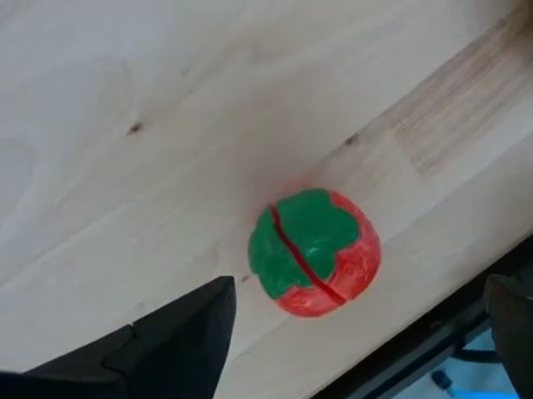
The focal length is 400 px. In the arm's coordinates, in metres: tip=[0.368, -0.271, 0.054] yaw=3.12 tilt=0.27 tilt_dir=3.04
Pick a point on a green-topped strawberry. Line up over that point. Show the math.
Green-topped strawberry: at (314, 254)
Spot straight below the gripper: (337, 274)
Offset right in the picture ≈ -0.007 m
Offset up in the picture ≈ 0.007 m
Picture right, in the arm's axes = (cos(yaw), sin(yaw)) = (cos(3.12), sin(3.12)) = (-1.000, 0.022)
Picture up, in the arm's axes = (-sin(yaw), cos(yaw)) = (-0.022, -1.000)
Move = offset right * picture right + offset up * picture up = -0.007 * (-1.000, 0.022) + 0.007 * (-0.022, -1.000) = (0.007, -0.007) m
New position = tip + move = (0.368, -0.271) + (0.007, -0.007) = (0.375, -0.278) m
Length of the move = sqrt(0.007^2 + (-0.007)^2) = 0.010 m
Lined up before moving (within 0.02 m)? 0.010 < 0.02, so yes
